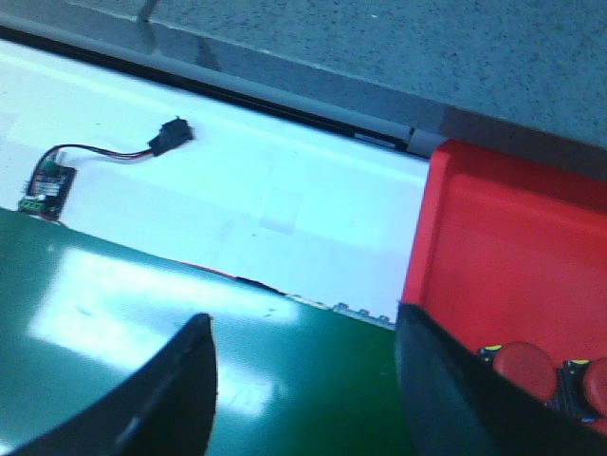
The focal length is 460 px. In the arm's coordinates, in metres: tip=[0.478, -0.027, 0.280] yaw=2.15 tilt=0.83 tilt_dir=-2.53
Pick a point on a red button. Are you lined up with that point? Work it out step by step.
Red button: at (522, 361)
Where the gripper would land if it went straight down: (318, 408)
Error right in the picture ≈ 0.127 m
Error up in the picture ≈ 0.024 m
Picture right, in the arm's axes = (cos(yaw), sin(yaw)) = (cos(2.15), sin(2.15)) = (-0.547, 0.837)
Picture up, in the arm's axes = (-sin(yaw), cos(yaw)) = (-0.837, -0.547)
Move = error right * picture right + error up * picture up = 0.127 * (-0.547, 0.837) + 0.024 * (-0.837, -0.547) = (-0.090, 0.093) m
Target = tip + move = (0.478, -0.027) + (-0.090, 0.093) = (0.388, 0.066) m
Distance to move = sqrt((-0.090)^2 + 0.093^2) = 0.129 m
Lined up (within 0.02 m)? 0.129 >= 0.02, so no
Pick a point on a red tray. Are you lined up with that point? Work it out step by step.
Red tray: at (508, 265)
Where the gripper would land if it went straight down: (318, 408)
Error right in the picture ≈ 0.160 m
Error up in the picture ≈ 0.110 m
Picture right, in the arm's axes = (cos(yaw), sin(yaw)) = (cos(2.15), sin(2.15)) = (-0.547, 0.837)
Picture up, in the arm's axes = (-sin(yaw), cos(yaw)) = (-0.837, -0.547)
Move = error right * picture right + error up * picture up = 0.160 * (-0.547, 0.837) + 0.110 * (-0.837, -0.547) = (-0.180, 0.074) m
Target = tip + move = (0.478, -0.027) + (-0.180, 0.074) = (0.298, 0.047) m
Distance to move = sqrt((-0.180)^2 + 0.074^2) = 0.195 m
Lined up (within 0.02 m)? 0.195 >= 0.02, so no
